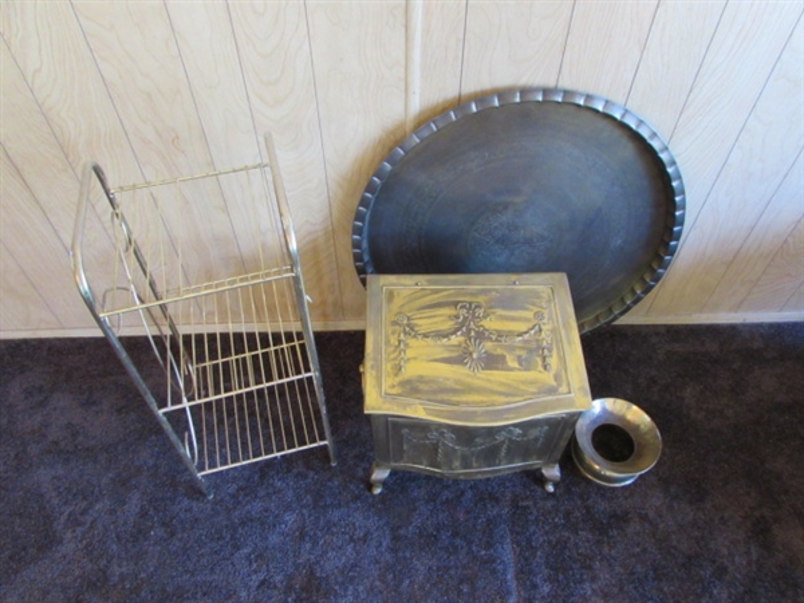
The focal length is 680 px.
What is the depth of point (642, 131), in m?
1.242
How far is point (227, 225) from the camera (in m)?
1.424
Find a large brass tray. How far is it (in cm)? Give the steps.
Position in the image: (529, 198)
Opposite edges: (363, 193), (682, 201)
Size in pixels = √((682 − 363)² + (201 − 193)²) = 319 px
Actual size ≈ 61.8 cm
Distance from the camera = focal length × actual size / size in pixels = 680 × 61.8 / 319 = 131.7 cm
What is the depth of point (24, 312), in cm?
162.6
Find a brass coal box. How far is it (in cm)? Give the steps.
Position in the image: (471, 373)
Opposite edges: (363, 378), (583, 370)
Size in pixels = √((583 − 363)² + (378 − 370)²) = 220 px
Actual size ≈ 39.2 cm
Distance from the camera = focal length × actual size / size in pixels = 680 × 39.2 / 220 = 121.2 cm
